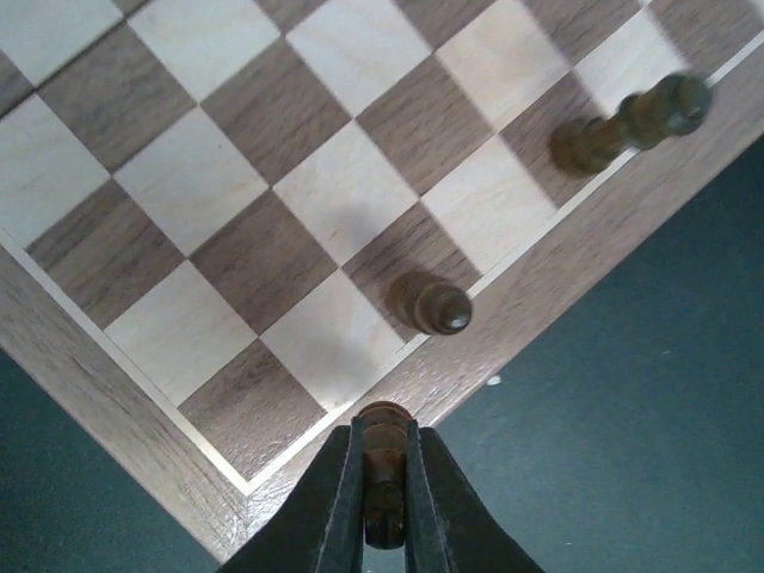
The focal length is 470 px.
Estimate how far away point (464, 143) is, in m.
0.14
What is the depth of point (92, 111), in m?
0.12
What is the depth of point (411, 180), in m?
0.14
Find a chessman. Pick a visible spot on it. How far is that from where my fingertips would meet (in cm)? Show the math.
Where the fingertips would meet: pixel (386, 451), depth ≈ 9.6 cm
Chessman: pixel (672, 110), depth ≈ 9.7 cm
Forward = object depth - fingertip depth = 9.7 - 9.6 = 0.1 cm
Right of the fingertips ≈ 6.0 cm
Down from the fingertips ≈ -7.1 cm
Distance = √(forward² + right² + down²) = √(0.1² + 6.0² + (-7.1)²) = 9.3 cm
